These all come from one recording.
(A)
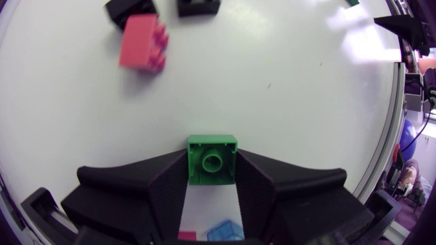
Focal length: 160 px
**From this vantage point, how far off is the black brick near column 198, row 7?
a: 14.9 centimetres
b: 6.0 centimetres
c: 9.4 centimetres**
c

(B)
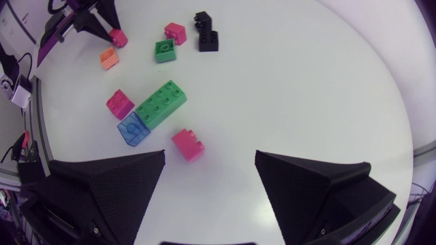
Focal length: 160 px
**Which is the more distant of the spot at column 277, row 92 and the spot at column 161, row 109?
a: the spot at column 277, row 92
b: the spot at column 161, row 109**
a

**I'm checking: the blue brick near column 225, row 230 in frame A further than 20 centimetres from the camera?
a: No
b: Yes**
a

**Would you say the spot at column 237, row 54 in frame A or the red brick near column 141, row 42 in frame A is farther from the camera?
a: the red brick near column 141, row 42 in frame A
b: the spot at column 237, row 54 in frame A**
b

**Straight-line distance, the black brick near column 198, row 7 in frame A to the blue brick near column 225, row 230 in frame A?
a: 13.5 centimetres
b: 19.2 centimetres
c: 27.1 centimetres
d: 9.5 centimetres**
b

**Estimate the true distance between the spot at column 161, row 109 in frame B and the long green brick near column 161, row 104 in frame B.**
0.8 centimetres

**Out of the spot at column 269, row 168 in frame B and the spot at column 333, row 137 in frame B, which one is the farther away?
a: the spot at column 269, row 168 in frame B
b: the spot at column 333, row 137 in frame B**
b

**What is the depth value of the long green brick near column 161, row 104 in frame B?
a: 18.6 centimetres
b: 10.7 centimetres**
a

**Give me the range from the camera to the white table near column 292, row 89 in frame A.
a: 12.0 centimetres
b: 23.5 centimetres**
a

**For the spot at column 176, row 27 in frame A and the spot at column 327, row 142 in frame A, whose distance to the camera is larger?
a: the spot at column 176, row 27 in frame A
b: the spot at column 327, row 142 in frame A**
b

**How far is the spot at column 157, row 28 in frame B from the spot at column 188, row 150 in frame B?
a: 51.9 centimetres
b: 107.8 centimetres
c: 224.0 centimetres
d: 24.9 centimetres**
d

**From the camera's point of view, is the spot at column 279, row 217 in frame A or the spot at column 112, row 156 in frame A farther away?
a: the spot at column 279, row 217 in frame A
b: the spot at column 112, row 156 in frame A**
b

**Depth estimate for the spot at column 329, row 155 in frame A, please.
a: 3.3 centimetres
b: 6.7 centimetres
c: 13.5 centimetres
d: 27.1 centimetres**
c

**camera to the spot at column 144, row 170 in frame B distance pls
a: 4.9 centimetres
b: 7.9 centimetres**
b

